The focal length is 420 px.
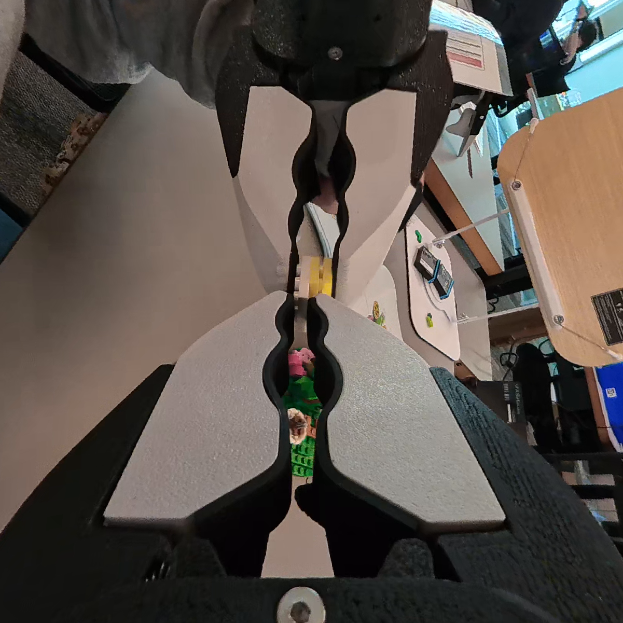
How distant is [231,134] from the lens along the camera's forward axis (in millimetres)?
163

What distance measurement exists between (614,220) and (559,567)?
0.631m

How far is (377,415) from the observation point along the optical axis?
82 millimetres

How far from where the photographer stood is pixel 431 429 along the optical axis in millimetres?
79

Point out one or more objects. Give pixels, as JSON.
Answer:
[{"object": "green build", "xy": [300, 419]}]

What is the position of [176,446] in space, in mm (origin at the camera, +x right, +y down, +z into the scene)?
(-24, 25, 75)

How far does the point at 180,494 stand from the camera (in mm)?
66

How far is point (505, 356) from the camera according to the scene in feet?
10.403

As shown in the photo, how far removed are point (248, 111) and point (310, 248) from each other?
292mm

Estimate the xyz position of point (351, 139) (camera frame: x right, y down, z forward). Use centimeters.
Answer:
(1.5, -6.4, 15.9)

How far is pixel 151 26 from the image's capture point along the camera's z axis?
24.7 centimetres

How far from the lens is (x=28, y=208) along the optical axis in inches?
37.66

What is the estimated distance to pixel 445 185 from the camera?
75.4 centimetres
